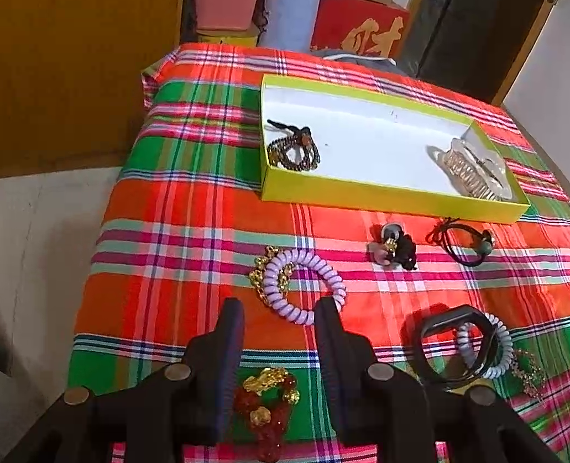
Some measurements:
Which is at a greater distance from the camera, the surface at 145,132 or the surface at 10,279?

the surface at 10,279

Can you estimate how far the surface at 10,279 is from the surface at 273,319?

approx. 78.5 cm

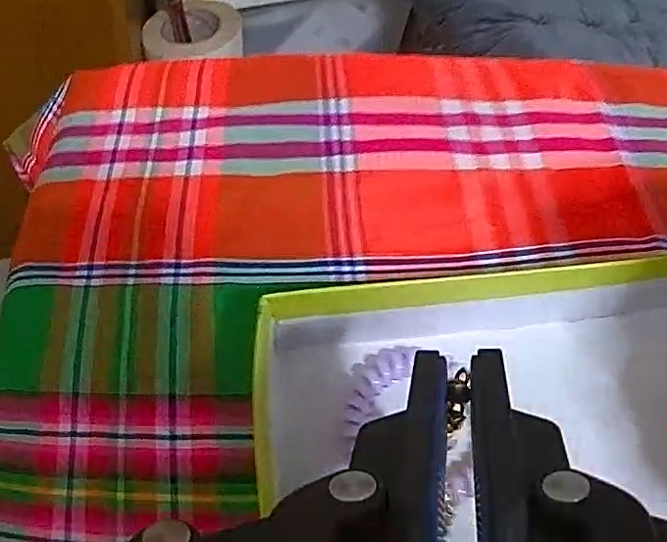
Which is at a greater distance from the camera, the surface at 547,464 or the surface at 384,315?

the surface at 384,315

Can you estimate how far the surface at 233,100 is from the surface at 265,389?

approx. 15.3 cm

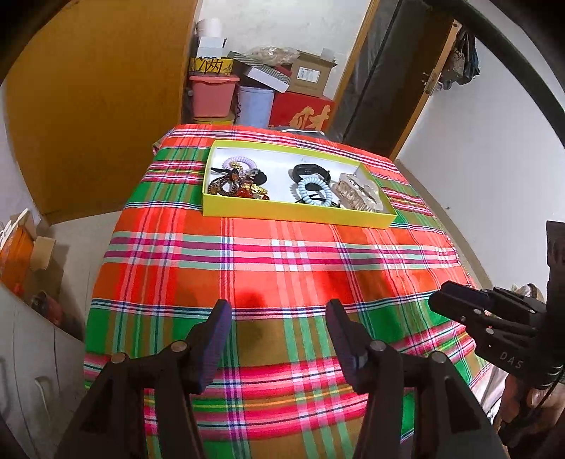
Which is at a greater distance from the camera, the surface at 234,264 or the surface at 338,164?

the surface at 338,164

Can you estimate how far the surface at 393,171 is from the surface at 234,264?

approx. 49.8 cm

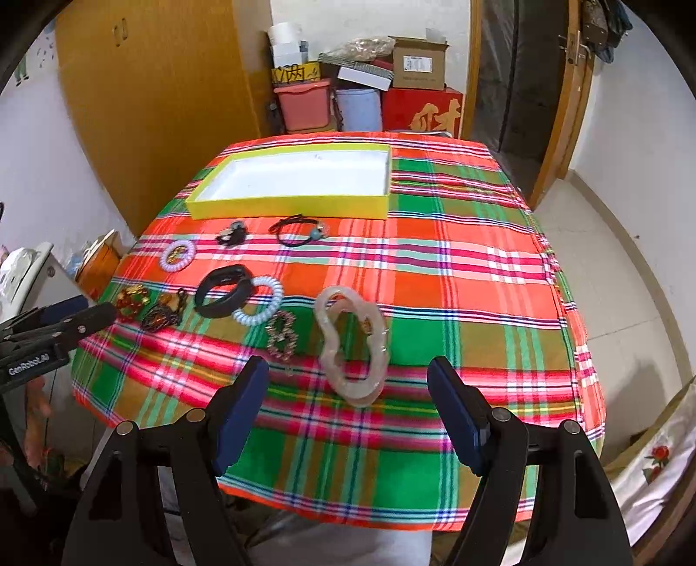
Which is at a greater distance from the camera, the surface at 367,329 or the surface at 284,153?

the surface at 284,153

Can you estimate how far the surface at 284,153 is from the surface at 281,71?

approx. 75.5 cm

